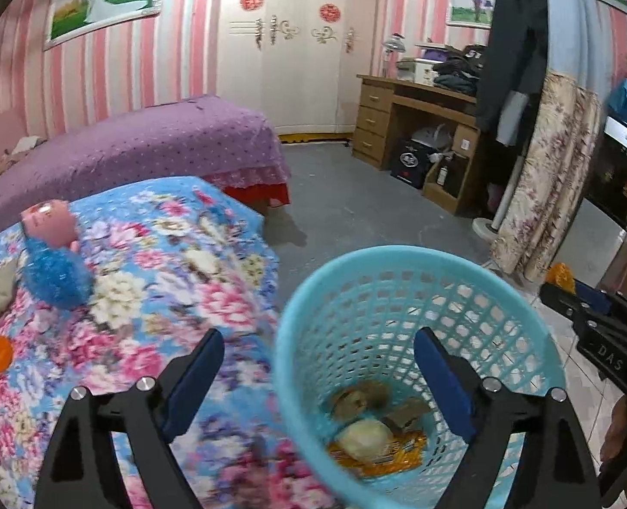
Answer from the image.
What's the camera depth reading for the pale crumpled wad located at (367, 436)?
I'd say 0.29 metres.

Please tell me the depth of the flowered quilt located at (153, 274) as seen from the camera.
Its depth is about 0.20 metres.

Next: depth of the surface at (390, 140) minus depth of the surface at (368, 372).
The gap is 1.49 metres.

